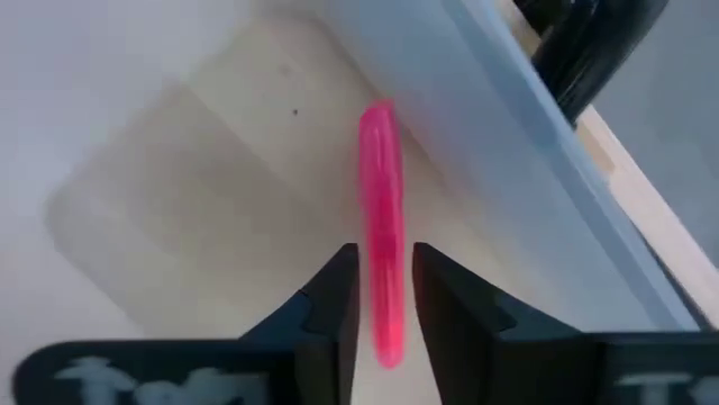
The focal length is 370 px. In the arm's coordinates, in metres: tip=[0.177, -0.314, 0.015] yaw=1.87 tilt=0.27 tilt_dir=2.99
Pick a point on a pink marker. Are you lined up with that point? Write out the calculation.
Pink marker: at (382, 225)
Going straight down, the gripper lands at: (384, 250)
Gap right in the image ≈ -0.001 m
Gap up in the image ≈ 0.008 m
Image right, in the arm's axes = (cos(yaw), sin(yaw)) = (cos(1.87), sin(1.87)) = (-0.295, 0.956)
Image up, in the arm's axes = (-sin(yaw), cos(yaw)) = (-0.956, -0.295)
Move = gap right × image right + gap up × image up = -0.001 × (-0.295, 0.956) + 0.008 × (-0.956, -0.295) = (-0.007, -0.003) m
New position = tip + move = (0.177, -0.314) + (-0.007, -0.003) = (0.170, -0.317) m
Length of the move = √((-0.007)² + (-0.003)²) = 0.008 m
Lined up (within 0.02 m)? 0.008 < 0.02, so yes
